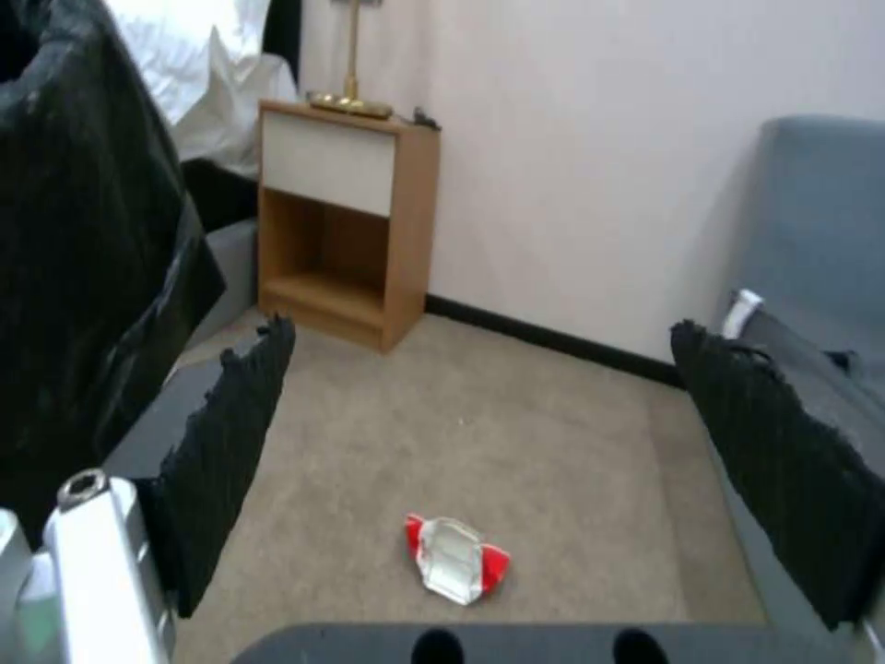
measured depth of the packet - 63.4 centimeters.
length (the packet) - 14.2 centimeters.
